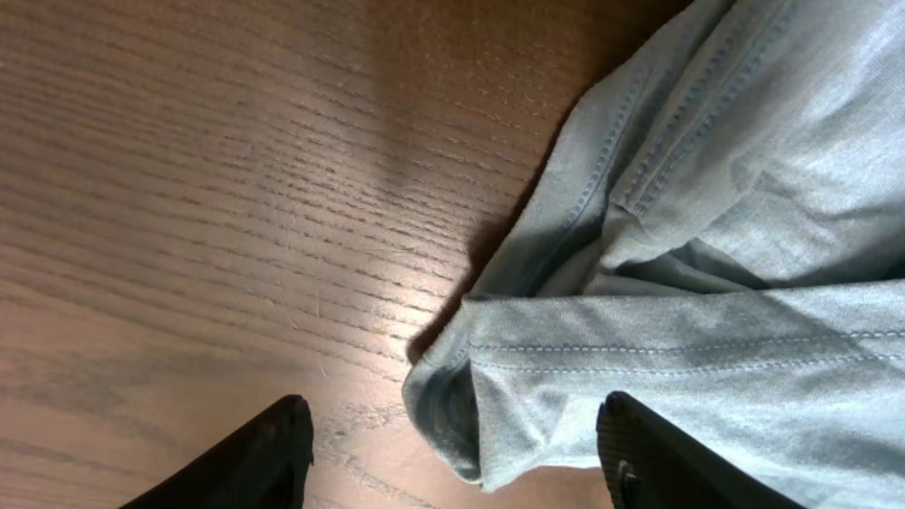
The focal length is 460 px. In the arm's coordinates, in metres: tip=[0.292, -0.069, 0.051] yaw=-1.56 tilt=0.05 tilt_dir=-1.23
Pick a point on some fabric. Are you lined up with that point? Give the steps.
Fabric: pixel (689, 284)
Spot straight below the gripper: (445, 274)
Offset right in the picture: about 0.074 m
Offset up in the picture: about 0.004 m
Picture right, in the arm's axes = (cos(yaw), sin(yaw)) = (cos(-1.56), sin(-1.56)) = (0.011, -1.000)
Picture up, in the arm's axes = (-sin(yaw), cos(yaw)) = (1.000, 0.011)
Move = offset right * picture right + offset up * picture up = 0.074 * (0.011, -1.000) + 0.004 * (1.000, 0.011) = (0.005, -0.074) m
Target = tip + move = (0.292, -0.069) + (0.005, -0.074) = (0.297, -0.143) m
Distance to move = sqrt(0.005^2 + (-0.074)^2) = 0.074 m
Lined up (within 0.02 m)? 0.074 >= 0.02, so no
